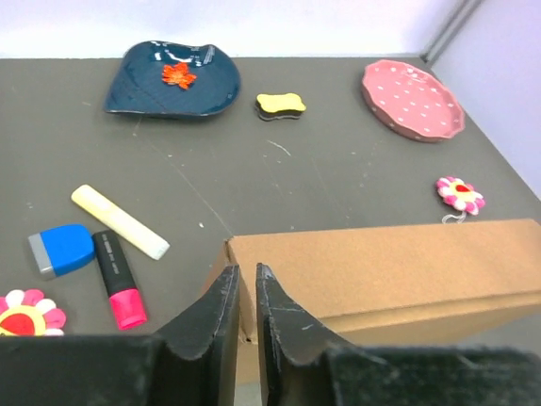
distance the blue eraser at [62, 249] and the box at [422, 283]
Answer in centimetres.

Approx. 31.0 cm.

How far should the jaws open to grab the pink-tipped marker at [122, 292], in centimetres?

Approx. 2.6 cm.

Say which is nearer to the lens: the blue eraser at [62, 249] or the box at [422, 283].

The box.

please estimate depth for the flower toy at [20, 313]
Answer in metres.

Approx. 0.311 m.

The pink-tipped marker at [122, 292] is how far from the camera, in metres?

Approx. 0.347 m.

